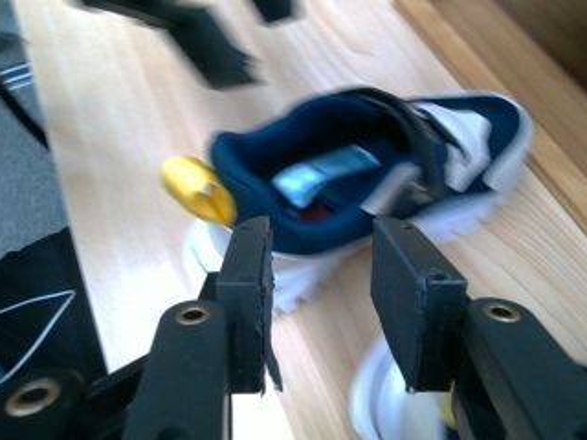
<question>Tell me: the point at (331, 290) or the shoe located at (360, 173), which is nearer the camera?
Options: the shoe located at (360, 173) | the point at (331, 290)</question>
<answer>the shoe located at (360, 173)</answer>
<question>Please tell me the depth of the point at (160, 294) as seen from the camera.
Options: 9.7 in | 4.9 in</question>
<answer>9.7 in</answer>
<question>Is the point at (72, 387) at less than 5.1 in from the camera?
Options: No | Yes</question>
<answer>Yes</answer>
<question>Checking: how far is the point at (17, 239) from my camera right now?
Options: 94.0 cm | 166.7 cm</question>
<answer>94.0 cm</answer>
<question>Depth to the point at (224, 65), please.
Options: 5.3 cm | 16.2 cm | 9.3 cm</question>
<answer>16.2 cm</answer>
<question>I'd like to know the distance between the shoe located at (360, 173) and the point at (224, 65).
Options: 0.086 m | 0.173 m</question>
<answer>0.086 m</answer>
